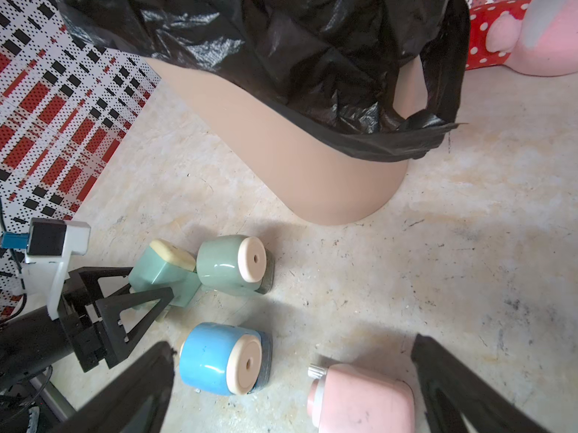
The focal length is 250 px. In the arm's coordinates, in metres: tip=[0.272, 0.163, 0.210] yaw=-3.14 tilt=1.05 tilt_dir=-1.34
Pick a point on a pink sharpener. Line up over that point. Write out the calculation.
Pink sharpener: at (361, 404)
Going straight down, the gripper lands at: (351, 371)
Error right in the image ~ 0.005 m
Error up in the image ~ -0.020 m
Image right, in the arm's axes = (cos(yaw), sin(yaw)) = (cos(-3.14), sin(-3.14)) = (-1.000, -0.002)
Image up, in the arm's axes = (-sin(yaw), cos(yaw)) = (0.002, -1.000)
Move = error right * image right + error up * image up = 0.005 * (-1.000, -0.002) + (-0.020) * (0.002, -1.000) = (-0.005, 0.020) m
New position = tip + move = (0.272, 0.163) + (-0.005, 0.020) = (0.267, 0.183) m
Length of the move = sqrt((-0.005)**2 + 0.020**2) = 0.021 m
Already lined up (within 0.02 m)? 0.021 >= 0.02, so no
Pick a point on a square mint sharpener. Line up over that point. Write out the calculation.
Square mint sharpener: at (160, 268)
Going straight down, the gripper lands at: (351, 371)
Error right in the image ~ -0.229 m
Error up in the image ~ 0.106 m
Image right, in the arm's axes = (cos(yaw), sin(yaw)) = (cos(-3.14), sin(-3.14)) = (-1.000, -0.002)
Image up, in the arm's axes = (-sin(yaw), cos(yaw)) = (0.002, -1.000)
Move = error right * image right + error up * image up = -0.229 * (-1.000, -0.002) + 0.106 * (0.002, -1.000) = (0.229, -0.106) m
New position = tip + move = (0.272, 0.163) + (0.229, -0.106) = (0.501, 0.057) m
Length of the move = sqrt(0.229**2 + (-0.106)**2) = 0.252 m
Already lined up (within 0.02 m)? 0.252 >= 0.02, so no
